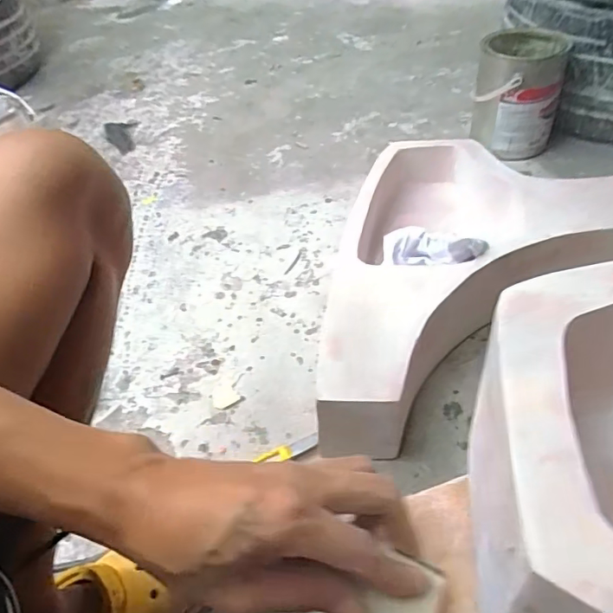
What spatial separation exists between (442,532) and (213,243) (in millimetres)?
774

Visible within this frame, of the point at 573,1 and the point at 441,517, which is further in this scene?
the point at 573,1

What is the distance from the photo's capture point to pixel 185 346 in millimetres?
803

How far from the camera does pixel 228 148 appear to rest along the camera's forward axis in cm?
128.6

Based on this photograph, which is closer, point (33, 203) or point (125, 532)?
point (125, 532)

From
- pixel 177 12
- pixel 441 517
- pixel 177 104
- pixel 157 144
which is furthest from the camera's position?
pixel 177 12

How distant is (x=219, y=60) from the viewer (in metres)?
1.70

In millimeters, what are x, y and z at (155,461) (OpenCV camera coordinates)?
(-80, 82, 269)

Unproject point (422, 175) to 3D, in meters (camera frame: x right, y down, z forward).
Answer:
(0.213, -0.242, 0.942)

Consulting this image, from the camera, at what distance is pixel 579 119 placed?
1.08m

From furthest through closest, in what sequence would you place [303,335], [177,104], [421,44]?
[421,44] → [177,104] → [303,335]

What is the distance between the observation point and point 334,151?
1.20 meters

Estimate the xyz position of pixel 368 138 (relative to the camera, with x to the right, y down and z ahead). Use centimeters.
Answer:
(15.0, -40.4, 123.3)

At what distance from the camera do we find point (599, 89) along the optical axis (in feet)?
3.36

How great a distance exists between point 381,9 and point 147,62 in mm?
913

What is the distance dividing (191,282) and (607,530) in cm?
79.9

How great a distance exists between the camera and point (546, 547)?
17.7 centimetres

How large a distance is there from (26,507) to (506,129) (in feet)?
3.55

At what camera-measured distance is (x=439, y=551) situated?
0.30m

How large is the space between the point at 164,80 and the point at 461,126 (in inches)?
37.52

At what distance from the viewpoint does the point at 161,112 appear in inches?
57.55

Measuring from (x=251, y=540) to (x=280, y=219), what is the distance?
84.2cm

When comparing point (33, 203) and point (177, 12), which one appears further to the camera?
point (177, 12)
